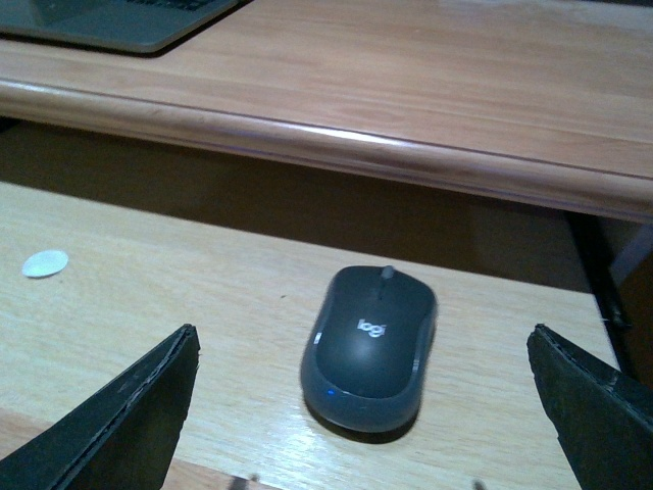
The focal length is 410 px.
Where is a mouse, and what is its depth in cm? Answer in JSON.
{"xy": [369, 346], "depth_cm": 18.0}
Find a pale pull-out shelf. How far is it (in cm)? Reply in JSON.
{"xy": [224, 286], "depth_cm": 24.2}
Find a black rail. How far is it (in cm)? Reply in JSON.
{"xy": [597, 277], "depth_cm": 25.4}
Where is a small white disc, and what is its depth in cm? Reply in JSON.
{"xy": [45, 262], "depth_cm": 24.9}
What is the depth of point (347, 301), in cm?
20.1
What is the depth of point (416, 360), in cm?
18.3
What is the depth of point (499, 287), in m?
0.25
